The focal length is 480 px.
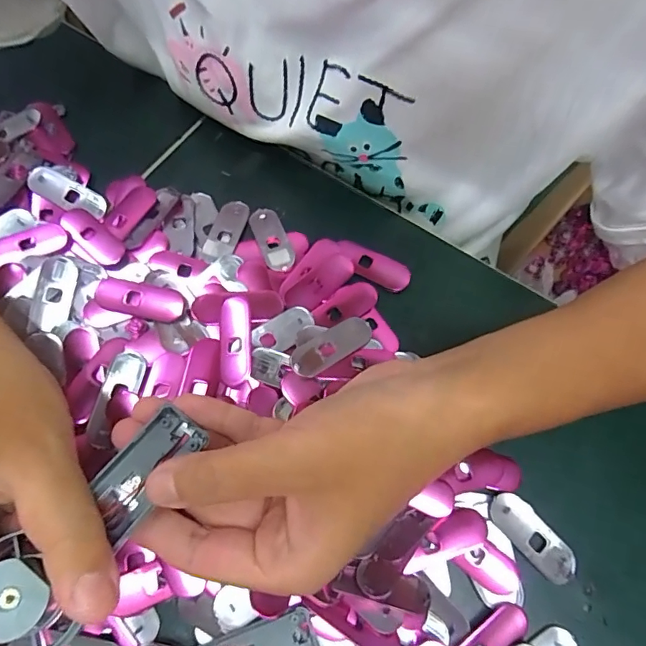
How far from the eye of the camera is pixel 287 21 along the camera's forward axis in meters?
0.247

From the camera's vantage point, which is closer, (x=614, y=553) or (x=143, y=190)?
(x=614, y=553)

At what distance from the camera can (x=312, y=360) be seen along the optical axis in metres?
0.258

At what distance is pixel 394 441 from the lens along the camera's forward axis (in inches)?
6.47

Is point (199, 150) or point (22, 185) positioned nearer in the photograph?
point (22, 185)

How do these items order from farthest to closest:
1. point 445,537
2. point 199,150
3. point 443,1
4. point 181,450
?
1. point 199,150
2. point 445,537
3. point 443,1
4. point 181,450

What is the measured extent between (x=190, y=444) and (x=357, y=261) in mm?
153

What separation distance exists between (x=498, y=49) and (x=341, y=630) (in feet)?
0.885

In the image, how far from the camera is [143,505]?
0.178 meters

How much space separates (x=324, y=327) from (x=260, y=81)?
0.145m

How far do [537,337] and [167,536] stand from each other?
6.97 inches

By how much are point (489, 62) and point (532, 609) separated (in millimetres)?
257

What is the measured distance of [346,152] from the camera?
0.285 meters

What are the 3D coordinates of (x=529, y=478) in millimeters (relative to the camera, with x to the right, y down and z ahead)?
(108, 82, 251)

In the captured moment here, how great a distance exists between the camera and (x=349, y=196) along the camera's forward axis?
1.100 feet

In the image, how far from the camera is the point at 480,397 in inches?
6.98

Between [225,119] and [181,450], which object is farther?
[225,119]

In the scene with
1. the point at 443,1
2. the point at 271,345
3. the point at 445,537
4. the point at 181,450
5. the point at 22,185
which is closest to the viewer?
the point at 181,450

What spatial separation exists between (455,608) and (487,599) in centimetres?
1.6

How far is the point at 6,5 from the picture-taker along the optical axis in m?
0.278

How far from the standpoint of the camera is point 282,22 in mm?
248

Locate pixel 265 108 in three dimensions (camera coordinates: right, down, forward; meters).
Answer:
(-0.035, -0.129, 0.287)

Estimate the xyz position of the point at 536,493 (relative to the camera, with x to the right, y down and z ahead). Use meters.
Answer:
(0.111, 0.088, 0.248)
